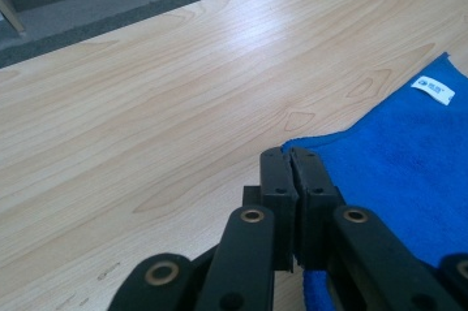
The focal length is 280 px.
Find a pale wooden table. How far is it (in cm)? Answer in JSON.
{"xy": [144, 116], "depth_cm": 22.6}
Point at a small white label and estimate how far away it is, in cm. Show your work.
Pixel: (433, 90)
Edges: (417, 79), (450, 98)
Size in the image = √((450 - 417)² + (98 - 79)²) = 38 px
Physical size ≈ 3.3 cm
Depth = focal length × physical size / size in the image = 280 × 3.3 / 38 = 24.3 cm
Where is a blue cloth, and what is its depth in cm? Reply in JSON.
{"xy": [438, 175], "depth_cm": 21.4}
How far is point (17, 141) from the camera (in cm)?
20.8
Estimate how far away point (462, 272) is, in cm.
5.7
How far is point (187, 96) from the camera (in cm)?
23.9
